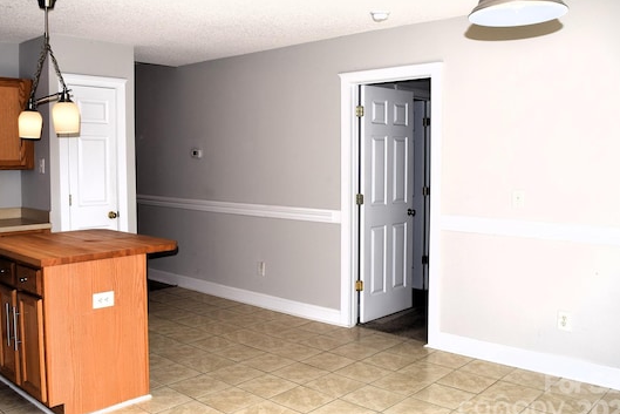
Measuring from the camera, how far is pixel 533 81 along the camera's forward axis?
12.7 ft

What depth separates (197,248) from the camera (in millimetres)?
6325

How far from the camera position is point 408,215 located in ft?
18.3

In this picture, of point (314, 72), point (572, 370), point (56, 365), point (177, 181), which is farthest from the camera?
point (177, 181)

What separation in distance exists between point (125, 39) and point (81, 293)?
2581 mm

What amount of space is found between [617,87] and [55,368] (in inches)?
143

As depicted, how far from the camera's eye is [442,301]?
4429mm

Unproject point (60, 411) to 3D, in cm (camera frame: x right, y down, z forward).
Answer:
(-139, 113, 322)

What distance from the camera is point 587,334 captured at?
3.79m

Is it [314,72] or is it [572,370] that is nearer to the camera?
[572,370]

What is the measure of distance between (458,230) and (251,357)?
1.78 m

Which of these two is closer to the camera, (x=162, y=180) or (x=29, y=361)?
(x=29, y=361)

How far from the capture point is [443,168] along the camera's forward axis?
4.36m

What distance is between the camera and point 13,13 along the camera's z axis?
13.0 ft

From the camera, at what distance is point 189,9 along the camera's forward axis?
391 centimetres

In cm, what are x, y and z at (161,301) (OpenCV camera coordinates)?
(-150, 96, 586)

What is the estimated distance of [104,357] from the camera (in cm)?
329

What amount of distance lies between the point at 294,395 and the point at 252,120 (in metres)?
2.90

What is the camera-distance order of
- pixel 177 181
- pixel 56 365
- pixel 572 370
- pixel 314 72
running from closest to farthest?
pixel 56 365 → pixel 572 370 → pixel 314 72 → pixel 177 181

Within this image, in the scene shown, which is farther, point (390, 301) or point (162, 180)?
point (162, 180)

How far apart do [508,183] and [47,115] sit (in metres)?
3.73

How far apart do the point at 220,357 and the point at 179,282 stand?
2447 mm

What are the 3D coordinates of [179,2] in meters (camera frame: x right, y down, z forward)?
(-0.85, -1.33, 3.72)
